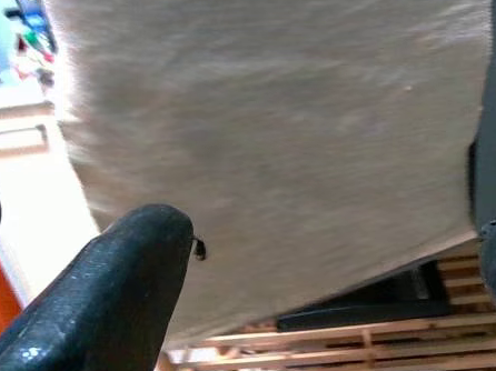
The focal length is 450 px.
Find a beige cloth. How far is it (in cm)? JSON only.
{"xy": [269, 90], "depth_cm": 29.8}
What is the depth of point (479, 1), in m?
0.301
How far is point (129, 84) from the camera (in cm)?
28.3
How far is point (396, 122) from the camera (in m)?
0.326
